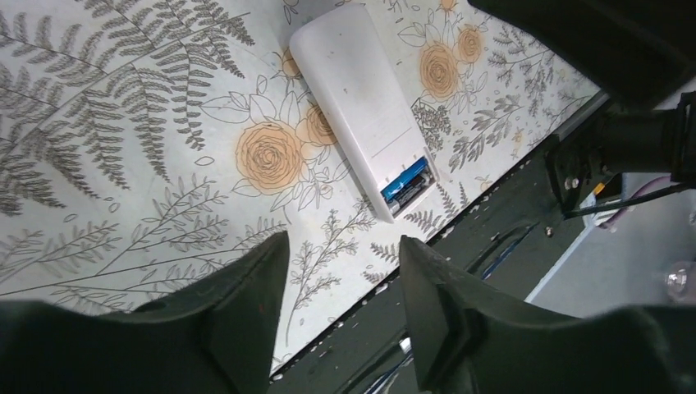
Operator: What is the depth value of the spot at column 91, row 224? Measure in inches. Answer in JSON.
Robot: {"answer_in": 6.3}
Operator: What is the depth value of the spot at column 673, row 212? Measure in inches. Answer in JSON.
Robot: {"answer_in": 21.1}
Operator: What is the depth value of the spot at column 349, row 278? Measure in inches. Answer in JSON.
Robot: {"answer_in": 9.3}
